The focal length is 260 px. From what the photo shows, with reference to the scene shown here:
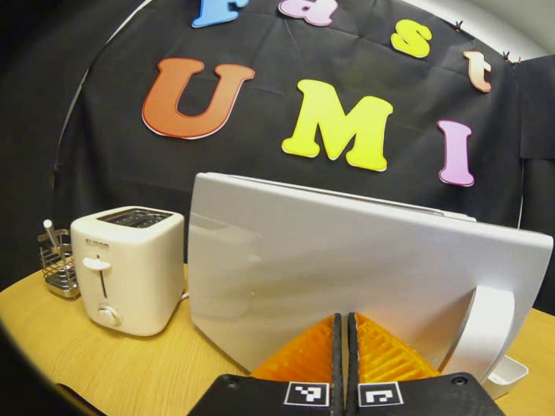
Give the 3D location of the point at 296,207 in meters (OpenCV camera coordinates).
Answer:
(0.013, 0.000, 0.177)

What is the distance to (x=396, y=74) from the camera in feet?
2.54

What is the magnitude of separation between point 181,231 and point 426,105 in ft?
3.14

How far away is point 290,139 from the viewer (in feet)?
2.48

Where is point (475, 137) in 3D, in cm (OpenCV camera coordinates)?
(81.6, -35.7, 78.6)

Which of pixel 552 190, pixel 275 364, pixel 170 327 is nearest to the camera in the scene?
pixel 275 364

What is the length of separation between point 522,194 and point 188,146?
57.58 inches

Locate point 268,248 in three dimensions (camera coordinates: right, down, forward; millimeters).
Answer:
(-8, 35, 194)

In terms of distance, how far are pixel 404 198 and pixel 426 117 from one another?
1.282ft

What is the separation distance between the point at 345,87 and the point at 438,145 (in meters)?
0.43

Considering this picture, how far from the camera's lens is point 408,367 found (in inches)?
2.95

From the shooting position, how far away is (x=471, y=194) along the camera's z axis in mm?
796

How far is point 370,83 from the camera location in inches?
30.32

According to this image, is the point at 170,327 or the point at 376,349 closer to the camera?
the point at 376,349

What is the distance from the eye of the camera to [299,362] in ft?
0.31

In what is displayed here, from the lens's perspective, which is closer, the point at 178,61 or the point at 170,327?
the point at 170,327

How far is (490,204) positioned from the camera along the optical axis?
79.9 centimetres

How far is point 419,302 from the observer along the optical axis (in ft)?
0.39

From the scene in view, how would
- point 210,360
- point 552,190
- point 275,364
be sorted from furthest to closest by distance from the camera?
1. point 552,190
2. point 210,360
3. point 275,364

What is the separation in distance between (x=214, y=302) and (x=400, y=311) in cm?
20.1

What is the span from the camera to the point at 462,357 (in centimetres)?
8.0

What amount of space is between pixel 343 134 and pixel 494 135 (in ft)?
2.51

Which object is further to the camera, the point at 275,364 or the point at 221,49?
the point at 221,49
